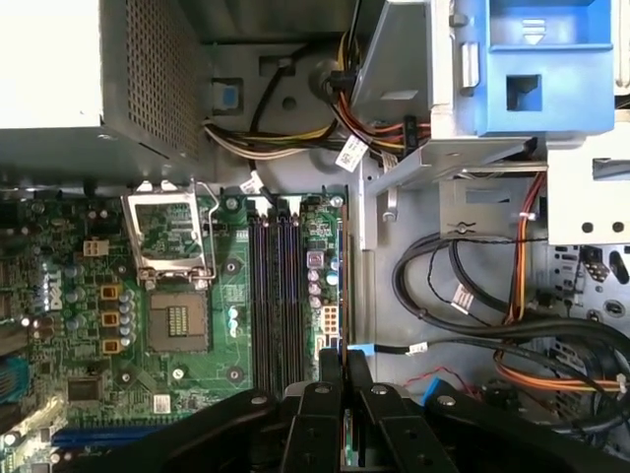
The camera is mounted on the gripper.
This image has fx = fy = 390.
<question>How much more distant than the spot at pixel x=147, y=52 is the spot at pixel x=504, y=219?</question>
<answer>6.7 cm.</answer>
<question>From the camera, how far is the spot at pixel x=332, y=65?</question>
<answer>27.5 cm.</answer>
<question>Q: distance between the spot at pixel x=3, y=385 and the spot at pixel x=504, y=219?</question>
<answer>33.3 cm.</answer>
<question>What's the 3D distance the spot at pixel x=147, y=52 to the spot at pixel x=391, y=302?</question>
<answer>21.4 cm.</answer>
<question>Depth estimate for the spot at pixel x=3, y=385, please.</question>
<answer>25.1 cm.</answer>
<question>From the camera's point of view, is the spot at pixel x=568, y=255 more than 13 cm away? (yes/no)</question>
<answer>Yes.</answer>
